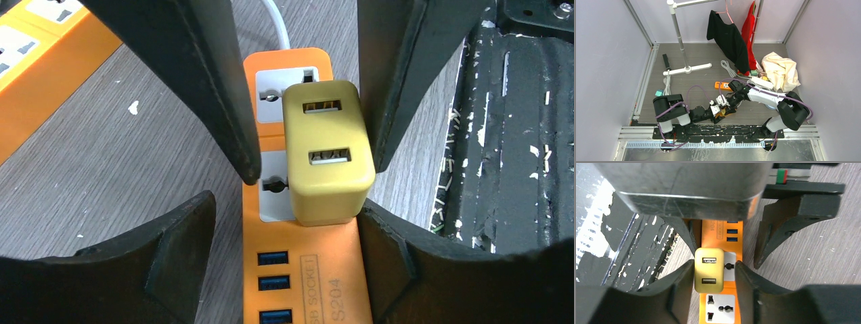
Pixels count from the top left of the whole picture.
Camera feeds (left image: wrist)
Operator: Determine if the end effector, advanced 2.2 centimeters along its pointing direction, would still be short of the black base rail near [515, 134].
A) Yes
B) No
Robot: A
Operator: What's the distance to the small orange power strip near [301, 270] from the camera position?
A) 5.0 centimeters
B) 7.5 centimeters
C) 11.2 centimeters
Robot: C
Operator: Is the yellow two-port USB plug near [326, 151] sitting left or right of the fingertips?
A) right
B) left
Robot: A
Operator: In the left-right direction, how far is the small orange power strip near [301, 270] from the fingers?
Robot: Right by 0.8 centimeters
